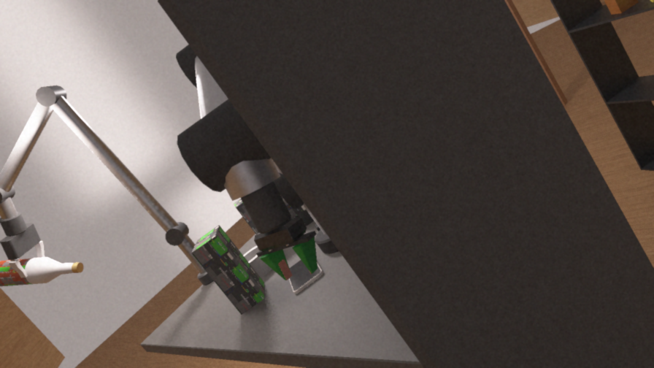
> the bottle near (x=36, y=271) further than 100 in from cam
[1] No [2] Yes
[1]
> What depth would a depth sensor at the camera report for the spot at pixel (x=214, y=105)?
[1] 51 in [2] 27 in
[2]
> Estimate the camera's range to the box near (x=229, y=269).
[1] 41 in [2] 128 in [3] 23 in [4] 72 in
[1]
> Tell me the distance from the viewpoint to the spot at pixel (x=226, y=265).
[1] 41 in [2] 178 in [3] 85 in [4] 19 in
[1]
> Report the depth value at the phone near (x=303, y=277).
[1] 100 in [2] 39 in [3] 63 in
[2]
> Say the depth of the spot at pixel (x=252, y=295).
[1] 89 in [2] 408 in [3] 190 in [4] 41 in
[4]
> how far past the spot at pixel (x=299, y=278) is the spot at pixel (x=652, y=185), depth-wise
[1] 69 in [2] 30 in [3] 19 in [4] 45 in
[2]
